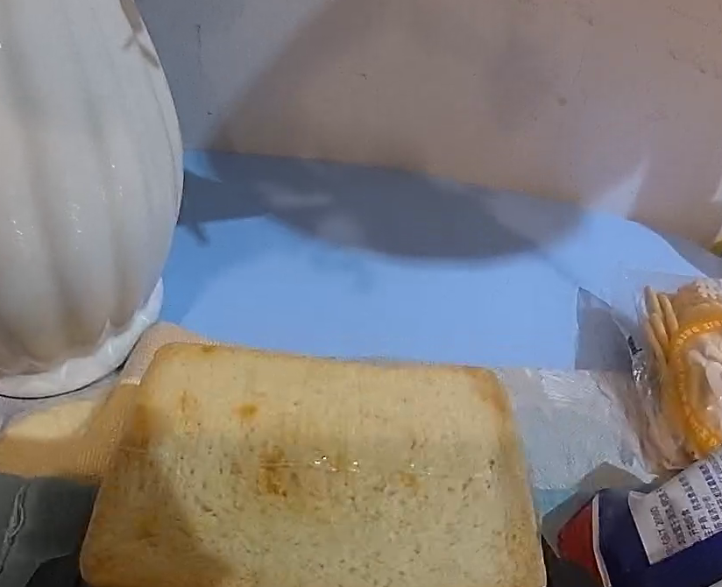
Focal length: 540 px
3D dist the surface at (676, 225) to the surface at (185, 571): 31.1 centimetres
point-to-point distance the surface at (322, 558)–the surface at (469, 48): 21.7 centimetres
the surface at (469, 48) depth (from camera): 22.2 centimetres
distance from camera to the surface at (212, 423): 9.1 centimetres
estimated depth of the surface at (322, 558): 7.5 centimetres
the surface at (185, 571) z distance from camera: 6.9 centimetres
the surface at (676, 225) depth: 27.9 centimetres
